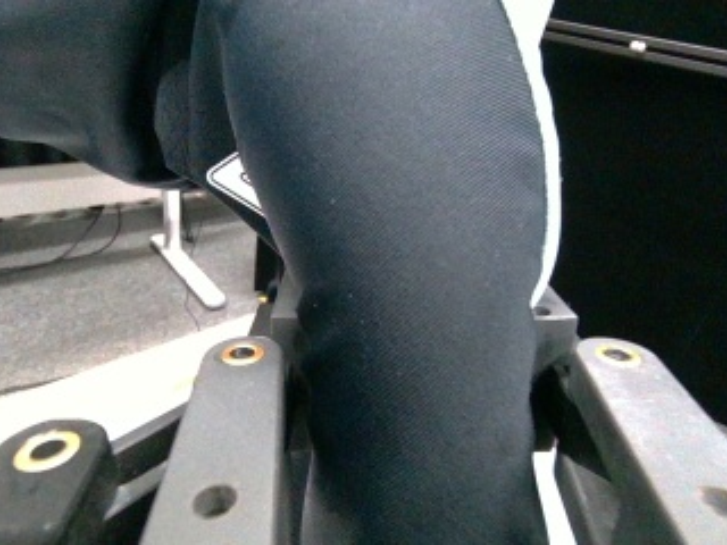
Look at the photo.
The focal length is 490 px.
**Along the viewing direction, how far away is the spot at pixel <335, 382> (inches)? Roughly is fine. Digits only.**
3

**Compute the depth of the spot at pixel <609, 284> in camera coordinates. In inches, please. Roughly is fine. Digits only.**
36

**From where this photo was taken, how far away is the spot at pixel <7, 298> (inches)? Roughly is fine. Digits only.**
62

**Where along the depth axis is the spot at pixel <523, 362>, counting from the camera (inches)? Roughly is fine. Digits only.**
3

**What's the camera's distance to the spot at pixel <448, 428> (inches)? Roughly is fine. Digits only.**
3

